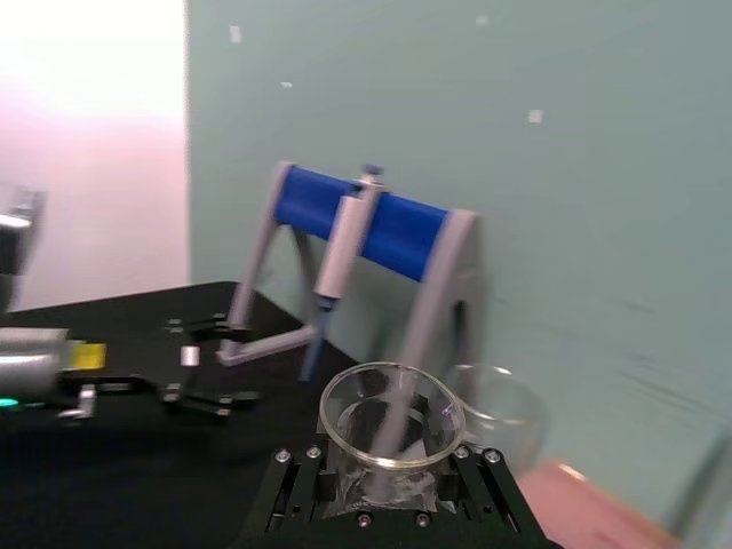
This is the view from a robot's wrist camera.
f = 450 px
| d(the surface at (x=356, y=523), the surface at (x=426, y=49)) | 50 cm |
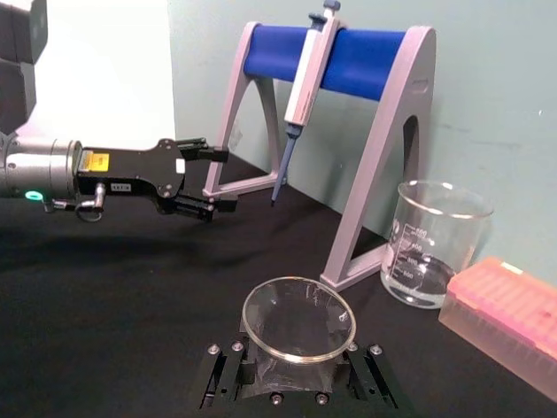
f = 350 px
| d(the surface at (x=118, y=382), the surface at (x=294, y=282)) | 20 cm |
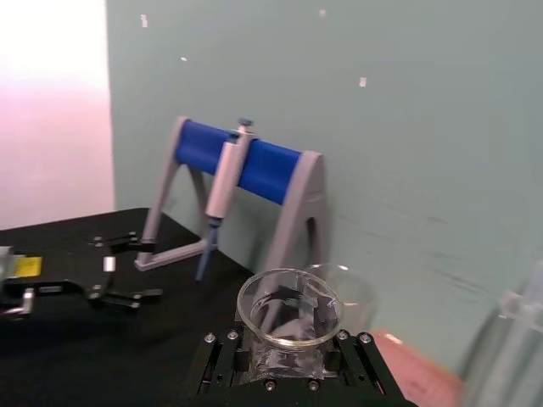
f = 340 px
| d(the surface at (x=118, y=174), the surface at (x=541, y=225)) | 104 cm |
